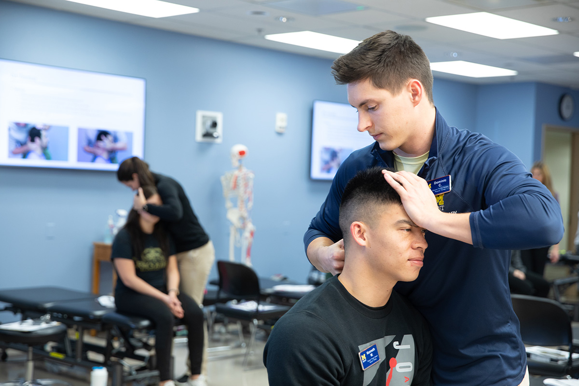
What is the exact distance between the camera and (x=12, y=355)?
5.05 meters

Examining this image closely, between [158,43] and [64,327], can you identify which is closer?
[64,327]

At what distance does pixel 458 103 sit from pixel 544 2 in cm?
423

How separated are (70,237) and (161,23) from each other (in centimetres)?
208

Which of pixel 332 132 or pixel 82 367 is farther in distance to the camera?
pixel 332 132

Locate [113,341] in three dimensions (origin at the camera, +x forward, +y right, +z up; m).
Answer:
(5.49, -1.52, -1.29)

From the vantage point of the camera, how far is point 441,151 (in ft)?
4.83

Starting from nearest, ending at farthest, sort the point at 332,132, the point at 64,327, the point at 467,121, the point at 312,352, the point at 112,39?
the point at 312,352
the point at 64,327
the point at 112,39
the point at 332,132
the point at 467,121

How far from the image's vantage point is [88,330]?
5668 mm

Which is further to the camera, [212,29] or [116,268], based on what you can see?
[212,29]

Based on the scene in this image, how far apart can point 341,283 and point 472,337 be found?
0.33 metres

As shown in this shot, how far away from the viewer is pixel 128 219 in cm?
405

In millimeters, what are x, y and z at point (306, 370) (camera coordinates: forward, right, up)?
(1402, 37, -393)

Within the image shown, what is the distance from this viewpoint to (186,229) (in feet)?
14.1

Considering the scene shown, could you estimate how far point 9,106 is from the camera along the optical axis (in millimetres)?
5055

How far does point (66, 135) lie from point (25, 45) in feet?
2.61

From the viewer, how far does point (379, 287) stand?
155cm

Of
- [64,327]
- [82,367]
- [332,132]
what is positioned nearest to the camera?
[64,327]

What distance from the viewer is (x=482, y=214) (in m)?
1.24

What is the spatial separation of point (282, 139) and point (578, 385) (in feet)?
16.7

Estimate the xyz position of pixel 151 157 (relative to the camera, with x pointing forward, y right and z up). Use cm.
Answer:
(597, -130, 33)

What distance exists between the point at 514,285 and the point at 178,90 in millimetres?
3588

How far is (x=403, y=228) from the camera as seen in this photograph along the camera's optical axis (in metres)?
1.49
